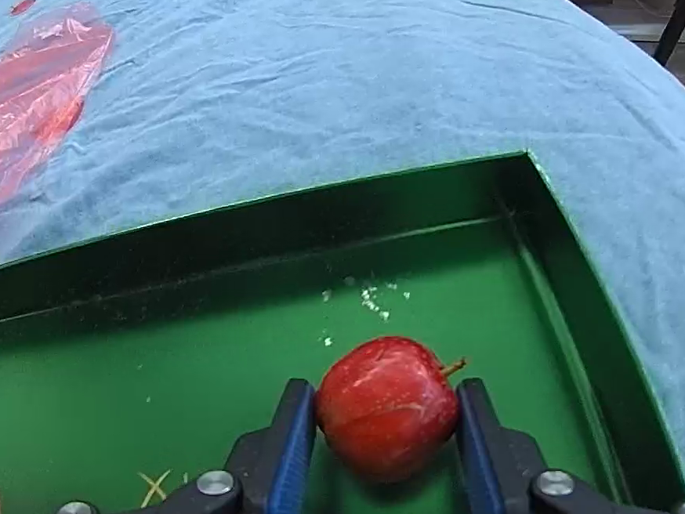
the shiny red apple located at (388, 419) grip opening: 3.4 cm.
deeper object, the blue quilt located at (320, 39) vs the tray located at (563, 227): The blue quilt.
